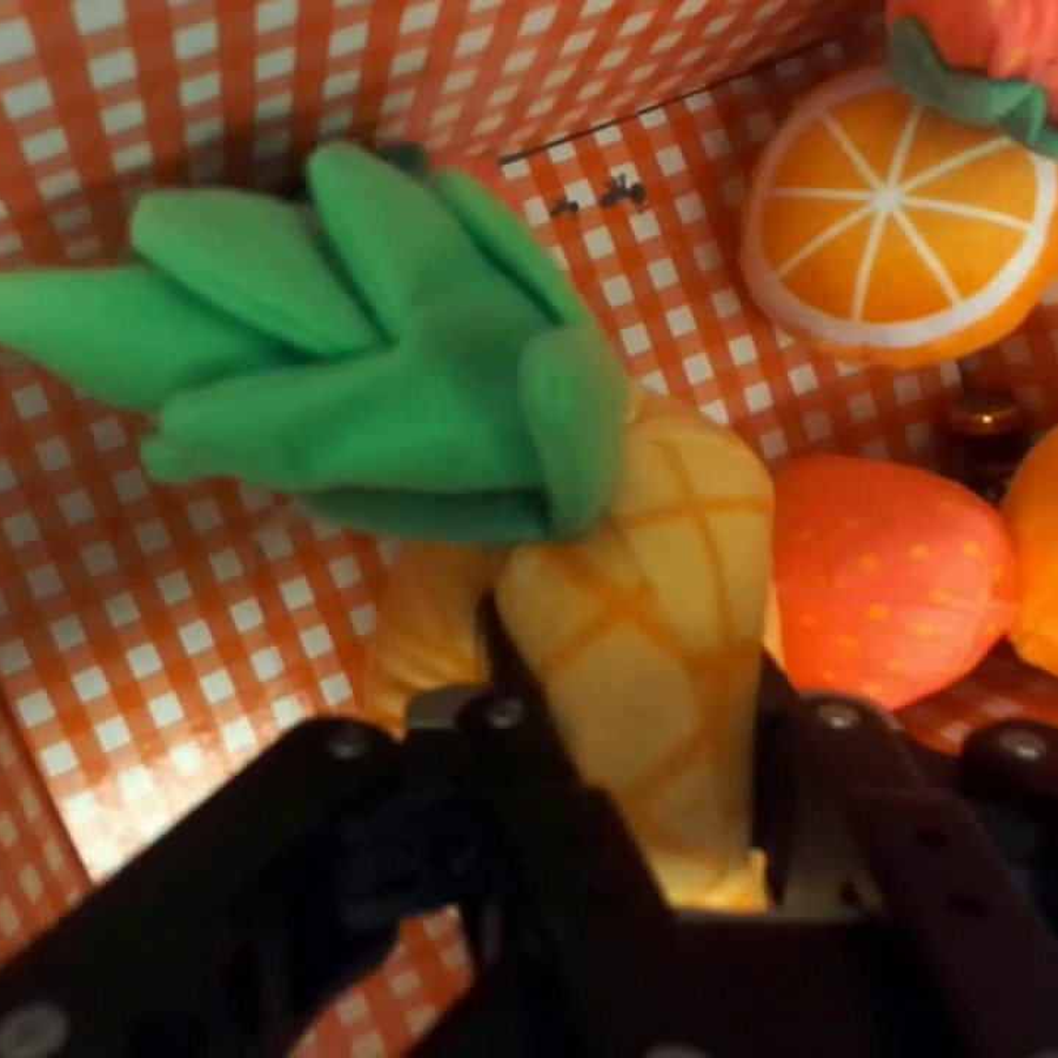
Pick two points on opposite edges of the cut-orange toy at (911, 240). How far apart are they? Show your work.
Actual span ~ 5.5 cm
Endpoints: (760, 159), (1034, 307)
Apparent span = sqrt((1034 - 760)**2 + (307 - 159)**2) = 311 px
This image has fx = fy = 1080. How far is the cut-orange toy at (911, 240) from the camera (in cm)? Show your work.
Distance = focal length * actual span / apparent span = 1080 * 5.5 / 311 = 19.1 cm
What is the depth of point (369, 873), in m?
0.12
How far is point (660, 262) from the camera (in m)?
0.22
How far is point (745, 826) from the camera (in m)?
0.14
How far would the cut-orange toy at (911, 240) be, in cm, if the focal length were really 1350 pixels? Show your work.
Distance = focal length * actual span / apparent span = 1350 * 5.5 / 311 = 23.9 cm
